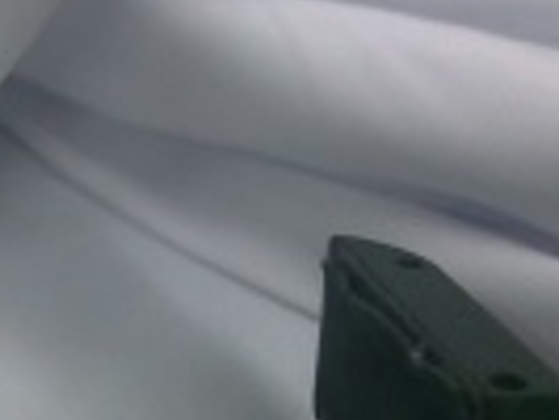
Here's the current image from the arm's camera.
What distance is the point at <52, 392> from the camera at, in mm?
~125 mm
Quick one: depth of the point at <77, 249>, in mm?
~141 mm
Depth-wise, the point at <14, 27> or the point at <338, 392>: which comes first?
The point at <338, 392>
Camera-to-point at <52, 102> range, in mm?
~150 mm
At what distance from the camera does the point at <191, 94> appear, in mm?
~137 mm
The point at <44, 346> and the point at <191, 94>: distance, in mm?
~43 mm
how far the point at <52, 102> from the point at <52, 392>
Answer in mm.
~51 mm
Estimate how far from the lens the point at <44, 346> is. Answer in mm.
~130 mm
